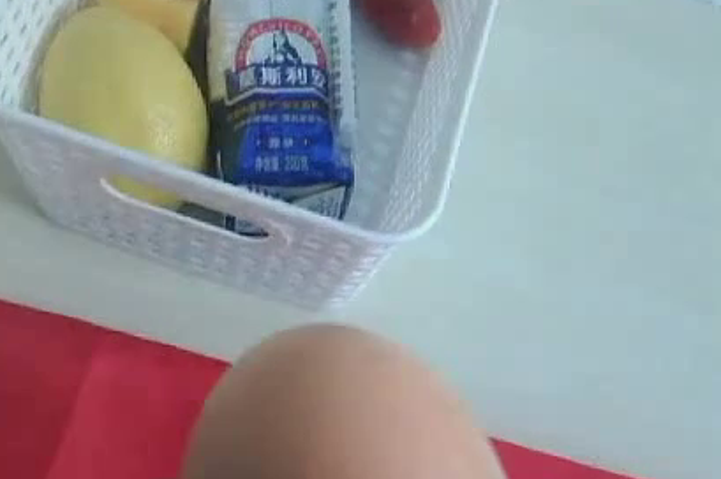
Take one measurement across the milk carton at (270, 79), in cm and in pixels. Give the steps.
Actual size ≈ 5.2 cm
Opposite edges: (206, 83), (352, 76)
Apparent size = √((352 − 206)² + (83 − 76)²) = 146 px
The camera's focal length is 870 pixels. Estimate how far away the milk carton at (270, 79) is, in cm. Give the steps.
Distance = focal length × actual size ÷ apparent size = 870 × 5.2 ÷ 146 = 31.0 cm
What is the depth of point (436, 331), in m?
0.335
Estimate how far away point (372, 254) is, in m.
0.261
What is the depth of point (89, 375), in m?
0.300
